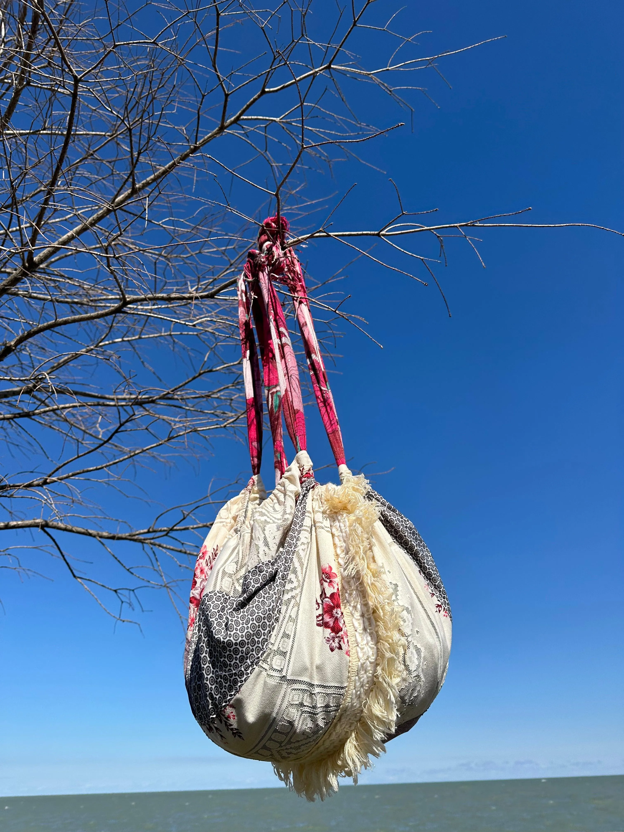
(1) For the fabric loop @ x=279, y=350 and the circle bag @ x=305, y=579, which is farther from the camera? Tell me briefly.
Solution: The fabric loop is the farther one.
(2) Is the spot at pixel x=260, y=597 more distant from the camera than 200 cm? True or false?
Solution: False
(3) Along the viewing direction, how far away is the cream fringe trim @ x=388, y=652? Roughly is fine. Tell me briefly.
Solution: Roughly 98 cm.
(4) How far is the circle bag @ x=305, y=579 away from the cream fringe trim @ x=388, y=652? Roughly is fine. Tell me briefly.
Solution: Somewhere around 13 cm.
